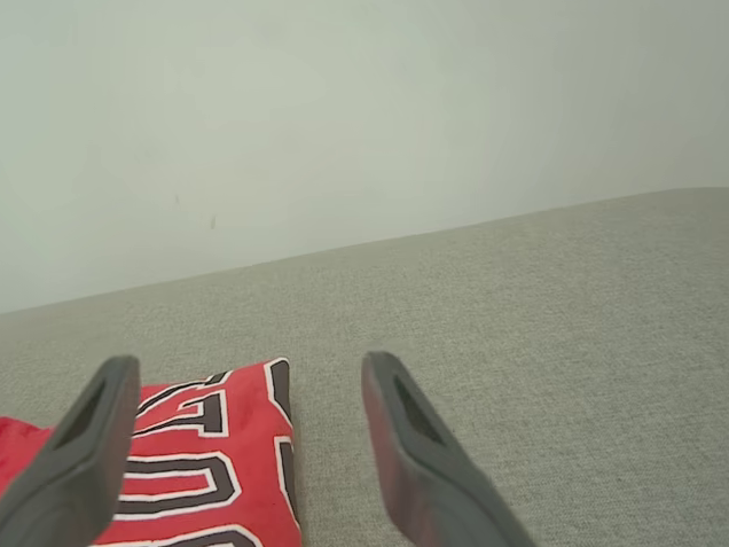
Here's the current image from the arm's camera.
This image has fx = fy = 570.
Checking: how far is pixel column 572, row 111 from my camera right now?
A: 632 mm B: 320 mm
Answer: A: 632 mm
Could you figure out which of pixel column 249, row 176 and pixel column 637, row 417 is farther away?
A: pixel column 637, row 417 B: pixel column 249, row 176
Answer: B: pixel column 249, row 176
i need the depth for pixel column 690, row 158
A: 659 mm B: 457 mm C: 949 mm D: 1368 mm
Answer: A: 659 mm
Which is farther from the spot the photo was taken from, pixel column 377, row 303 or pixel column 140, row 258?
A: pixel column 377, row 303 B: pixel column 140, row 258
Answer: B: pixel column 140, row 258
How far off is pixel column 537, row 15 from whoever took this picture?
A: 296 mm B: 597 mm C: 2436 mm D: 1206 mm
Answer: B: 597 mm
